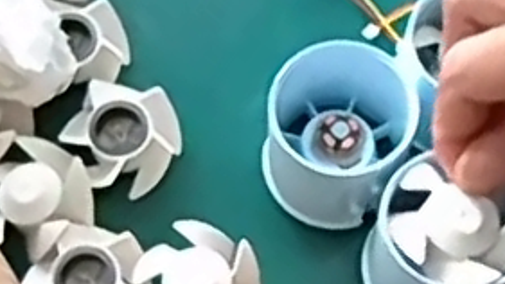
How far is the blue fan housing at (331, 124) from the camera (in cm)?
37.7
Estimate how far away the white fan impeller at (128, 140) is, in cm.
39.5
